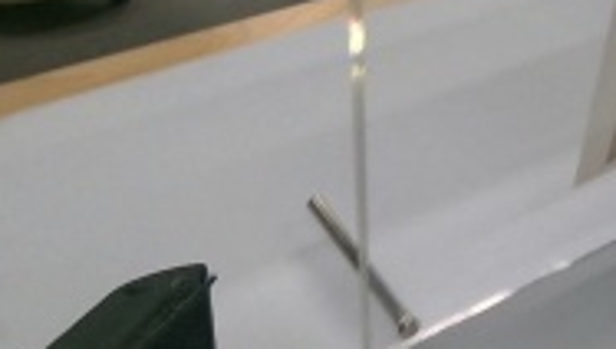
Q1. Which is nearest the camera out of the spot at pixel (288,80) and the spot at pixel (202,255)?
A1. the spot at pixel (202,255)

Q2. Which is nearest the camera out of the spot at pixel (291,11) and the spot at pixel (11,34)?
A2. the spot at pixel (291,11)

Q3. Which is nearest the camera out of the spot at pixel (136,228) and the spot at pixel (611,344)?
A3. the spot at pixel (611,344)

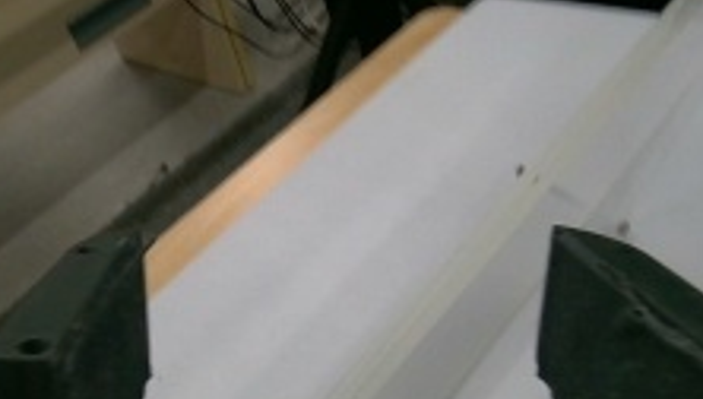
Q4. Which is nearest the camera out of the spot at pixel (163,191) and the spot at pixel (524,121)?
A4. the spot at pixel (524,121)

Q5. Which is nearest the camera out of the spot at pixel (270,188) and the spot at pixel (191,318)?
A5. the spot at pixel (191,318)

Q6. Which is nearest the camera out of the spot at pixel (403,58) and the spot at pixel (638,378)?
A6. the spot at pixel (638,378)

